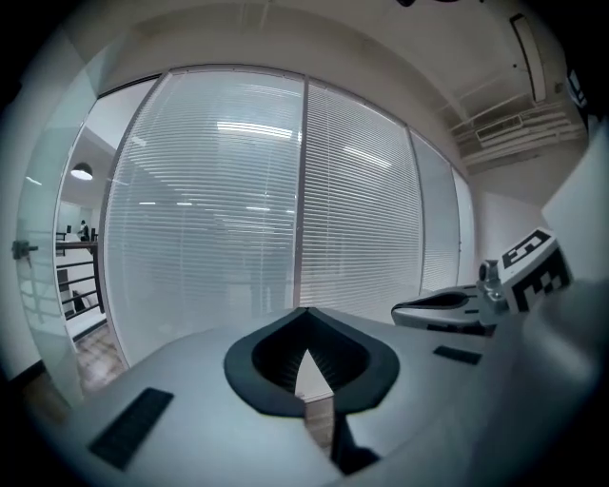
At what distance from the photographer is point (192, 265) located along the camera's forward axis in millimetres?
536

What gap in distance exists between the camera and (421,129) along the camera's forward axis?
1.189 m

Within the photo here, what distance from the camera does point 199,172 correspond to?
54.6 cm

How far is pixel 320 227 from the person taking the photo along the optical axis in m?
0.737

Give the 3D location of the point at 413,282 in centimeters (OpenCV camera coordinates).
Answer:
(90.0, 33.0, 101.4)

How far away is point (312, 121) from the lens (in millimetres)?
744

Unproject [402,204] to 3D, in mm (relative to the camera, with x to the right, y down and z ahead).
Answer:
(752, -295, 980)

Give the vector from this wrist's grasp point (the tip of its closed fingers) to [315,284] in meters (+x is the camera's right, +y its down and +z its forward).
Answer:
(0.043, 0.164, 0.608)

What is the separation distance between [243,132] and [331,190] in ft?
1.889

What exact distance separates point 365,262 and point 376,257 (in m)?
0.097

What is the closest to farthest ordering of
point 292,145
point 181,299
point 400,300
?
point 181,299
point 292,145
point 400,300

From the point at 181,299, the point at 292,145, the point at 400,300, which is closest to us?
the point at 181,299

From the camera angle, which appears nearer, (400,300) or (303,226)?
(303,226)

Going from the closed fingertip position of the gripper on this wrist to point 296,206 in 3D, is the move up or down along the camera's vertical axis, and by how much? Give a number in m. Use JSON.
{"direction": "up", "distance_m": 0.231}

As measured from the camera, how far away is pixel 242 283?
1.994ft

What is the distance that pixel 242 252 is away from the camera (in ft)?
2.014

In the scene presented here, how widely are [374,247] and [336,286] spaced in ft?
1.165

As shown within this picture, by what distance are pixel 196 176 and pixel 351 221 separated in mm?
840

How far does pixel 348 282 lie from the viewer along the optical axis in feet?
2.580

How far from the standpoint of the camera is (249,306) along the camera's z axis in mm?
613

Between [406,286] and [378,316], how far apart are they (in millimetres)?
362

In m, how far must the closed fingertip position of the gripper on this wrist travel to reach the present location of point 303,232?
0.598

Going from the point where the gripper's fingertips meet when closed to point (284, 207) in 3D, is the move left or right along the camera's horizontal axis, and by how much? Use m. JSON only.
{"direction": "left", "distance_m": 0.108}

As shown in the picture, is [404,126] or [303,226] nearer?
[303,226]

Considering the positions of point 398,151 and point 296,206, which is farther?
point 398,151

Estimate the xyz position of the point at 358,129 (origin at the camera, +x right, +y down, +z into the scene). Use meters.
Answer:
(0.391, -0.839, 0.869)

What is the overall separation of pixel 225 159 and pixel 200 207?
10.37 inches
